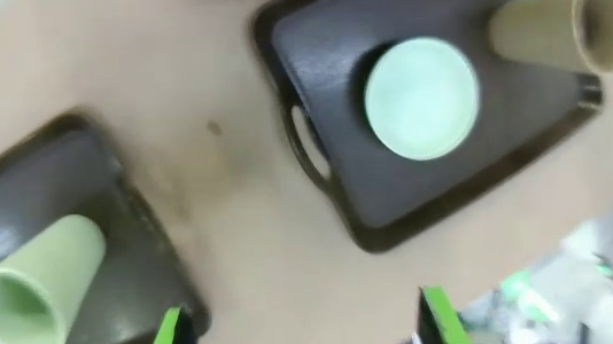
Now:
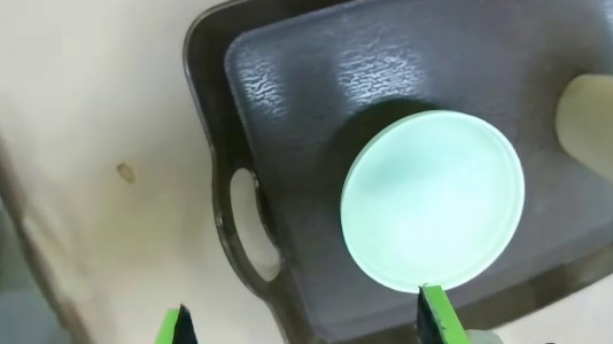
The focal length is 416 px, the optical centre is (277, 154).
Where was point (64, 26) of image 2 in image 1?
[155, 33]
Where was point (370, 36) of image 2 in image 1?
[357, 8]
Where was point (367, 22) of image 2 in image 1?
[354, 0]
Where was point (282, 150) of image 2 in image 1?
[317, 91]
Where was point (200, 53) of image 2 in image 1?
[254, 36]
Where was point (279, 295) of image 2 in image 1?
[333, 195]
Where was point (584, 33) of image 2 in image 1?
out of view
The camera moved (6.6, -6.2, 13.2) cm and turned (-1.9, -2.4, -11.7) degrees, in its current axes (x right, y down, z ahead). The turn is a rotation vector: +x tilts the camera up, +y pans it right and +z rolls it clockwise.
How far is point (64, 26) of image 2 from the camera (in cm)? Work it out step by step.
Same point in image 1: (155, 33)
Lens distortion: too large to triangulate
Depth by eye ≈ 24.0 cm
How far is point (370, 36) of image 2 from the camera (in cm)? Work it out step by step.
Same point in image 1: (357, 8)
Lens distortion: too large to triangulate
Depth by eye ≈ 25.7 cm
